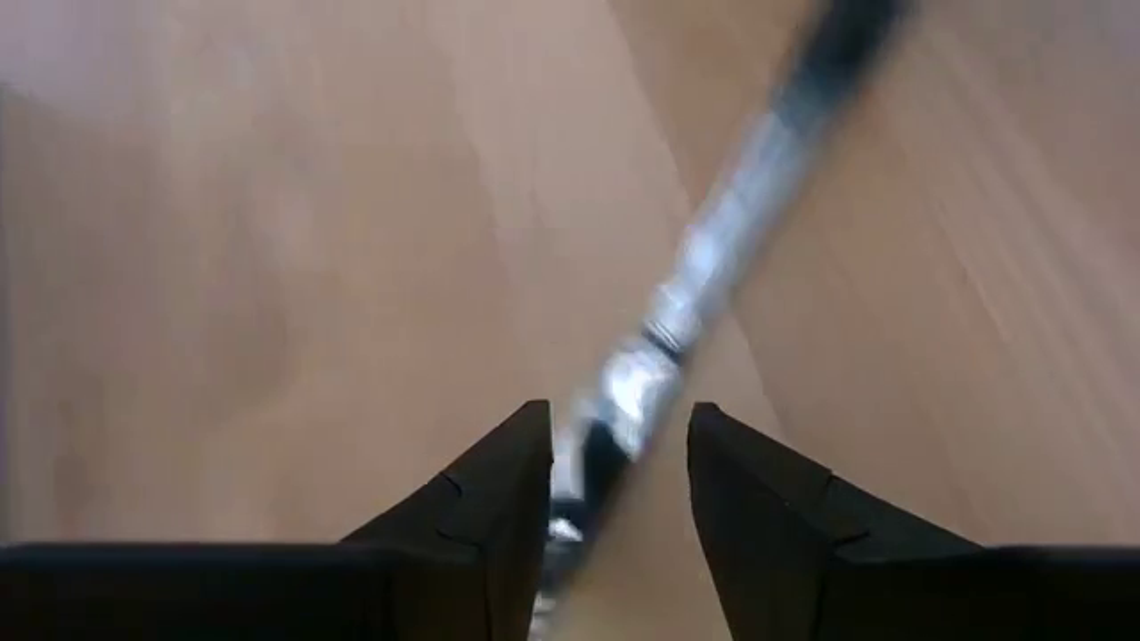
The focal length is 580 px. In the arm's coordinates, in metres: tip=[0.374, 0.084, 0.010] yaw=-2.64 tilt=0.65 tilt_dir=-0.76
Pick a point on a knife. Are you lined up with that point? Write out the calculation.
Knife: at (617, 403)
Spot straight below the gripper: (638, 433)
Gap right in the picture: about -0.005 m
Gap up in the picture: about 0.006 m
Picture right, in the arm's axes = (cos(yaw), sin(yaw)) = (cos(-2.64), sin(-2.64)) = (-0.877, -0.481)
Picture up, in the arm's axes = (-sin(yaw), cos(yaw)) = (0.481, -0.877)
Move = gap right * picture right + gap up * picture up = -0.005 * (-0.877, -0.481) + 0.006 * (0.481, -0.877) = (0.007, -0.003) m
Target = tip + move = (0.374, 0.084) + (0.007, -0.003) = (0.381, 0.081) m
Length of the move = sqrt(0.007^2 + (-0.003)^2) = 0.008 m
Lined up (within 0.02 m)? 0.008 < 0.02, so yes
